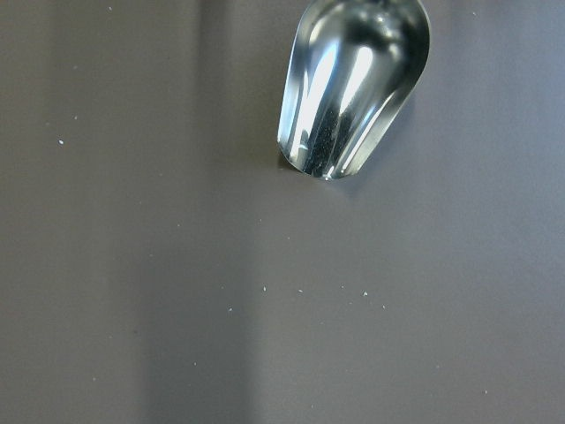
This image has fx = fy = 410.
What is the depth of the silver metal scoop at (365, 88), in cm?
30.8
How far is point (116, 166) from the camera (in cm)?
33.4
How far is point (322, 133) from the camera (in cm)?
31.5
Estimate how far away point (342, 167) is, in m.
0.319
